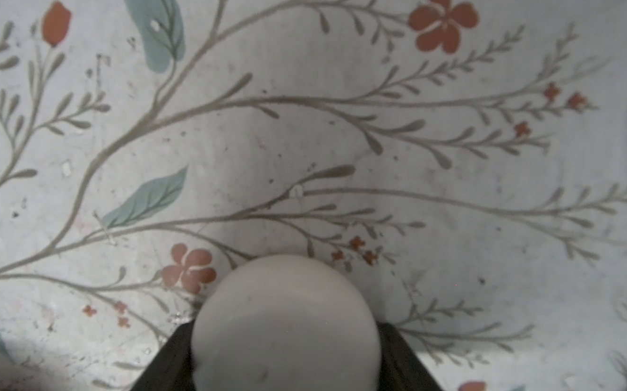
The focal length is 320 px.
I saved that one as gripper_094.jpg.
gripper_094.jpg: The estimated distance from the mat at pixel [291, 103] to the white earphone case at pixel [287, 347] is 6cm.
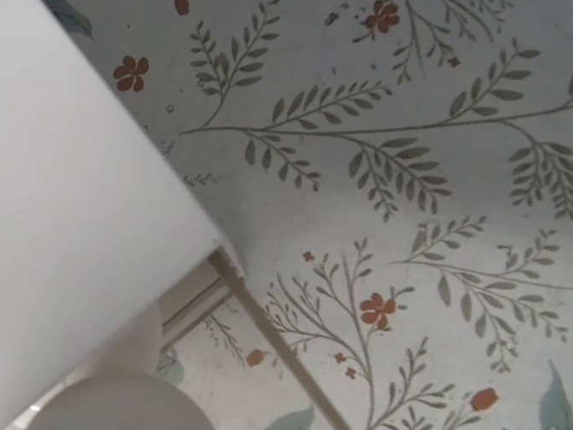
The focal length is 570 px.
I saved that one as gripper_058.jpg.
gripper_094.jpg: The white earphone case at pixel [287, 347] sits 8cm from the camera.
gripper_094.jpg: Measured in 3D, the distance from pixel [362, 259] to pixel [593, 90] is 7cm.
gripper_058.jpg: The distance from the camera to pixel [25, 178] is 11cm.
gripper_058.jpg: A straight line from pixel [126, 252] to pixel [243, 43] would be 18cm long.
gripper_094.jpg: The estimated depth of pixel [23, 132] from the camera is 8cm.
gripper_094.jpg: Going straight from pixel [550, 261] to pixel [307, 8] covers 9cm.
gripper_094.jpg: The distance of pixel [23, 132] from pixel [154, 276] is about 5cm.
